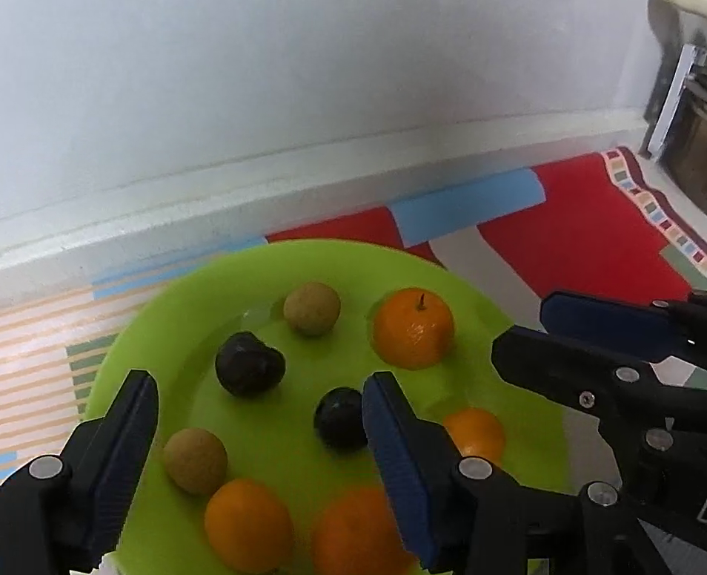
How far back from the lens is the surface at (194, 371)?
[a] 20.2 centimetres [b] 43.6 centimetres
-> a
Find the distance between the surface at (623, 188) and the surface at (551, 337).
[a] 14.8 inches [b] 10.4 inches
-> a
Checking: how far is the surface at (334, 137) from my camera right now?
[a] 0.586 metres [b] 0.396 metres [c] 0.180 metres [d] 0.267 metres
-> d
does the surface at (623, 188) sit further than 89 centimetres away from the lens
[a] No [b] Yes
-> a
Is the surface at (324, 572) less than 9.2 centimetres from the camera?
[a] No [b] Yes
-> a
